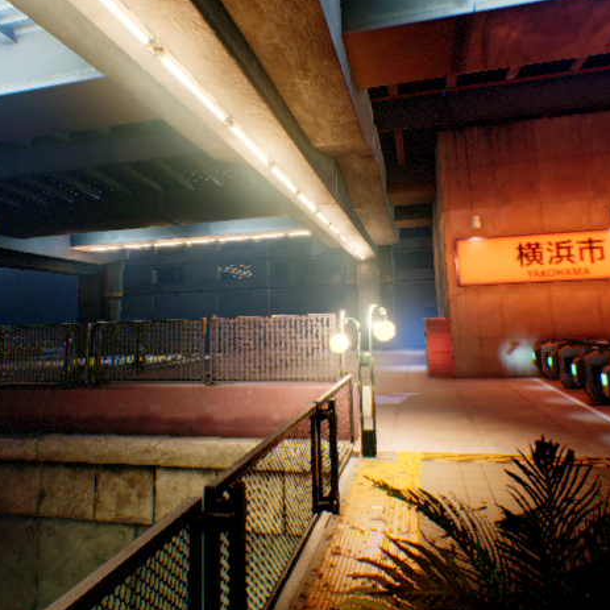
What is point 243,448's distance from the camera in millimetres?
7415

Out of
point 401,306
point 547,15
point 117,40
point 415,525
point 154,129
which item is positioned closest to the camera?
point 415,525

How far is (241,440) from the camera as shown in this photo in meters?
7.60

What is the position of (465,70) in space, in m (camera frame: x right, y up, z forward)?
(3.70, 5.40, 9.00)

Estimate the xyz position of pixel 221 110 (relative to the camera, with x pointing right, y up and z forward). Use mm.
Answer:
(-1587, 3782, 7907)

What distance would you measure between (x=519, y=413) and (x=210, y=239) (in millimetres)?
22834

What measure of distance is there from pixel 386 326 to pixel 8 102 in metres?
10.8

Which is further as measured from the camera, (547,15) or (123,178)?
(123,178)

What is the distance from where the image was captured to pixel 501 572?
6.39 feet

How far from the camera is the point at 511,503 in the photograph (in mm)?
4733

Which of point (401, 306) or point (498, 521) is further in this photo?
point (401, 306)

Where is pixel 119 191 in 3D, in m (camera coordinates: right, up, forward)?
(-9.74, 6.07, 22.37)

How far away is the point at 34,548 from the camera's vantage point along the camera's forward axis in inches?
342

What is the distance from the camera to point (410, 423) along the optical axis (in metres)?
8.45

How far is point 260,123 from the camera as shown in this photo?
336 inches

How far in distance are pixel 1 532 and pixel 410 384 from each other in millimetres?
10336

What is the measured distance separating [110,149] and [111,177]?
7.21ft

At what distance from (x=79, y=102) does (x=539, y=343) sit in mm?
14797

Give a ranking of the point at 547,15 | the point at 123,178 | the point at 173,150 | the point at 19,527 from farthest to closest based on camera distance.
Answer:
the point at 123,178, the point at 173,150, the point at 19,527, the point at 547,15

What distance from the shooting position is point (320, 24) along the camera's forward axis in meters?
6.40

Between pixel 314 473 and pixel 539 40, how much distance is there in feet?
30.3

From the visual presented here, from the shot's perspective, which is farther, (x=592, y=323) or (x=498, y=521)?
(x=592, y=323)

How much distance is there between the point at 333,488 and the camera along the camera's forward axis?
15.6ft
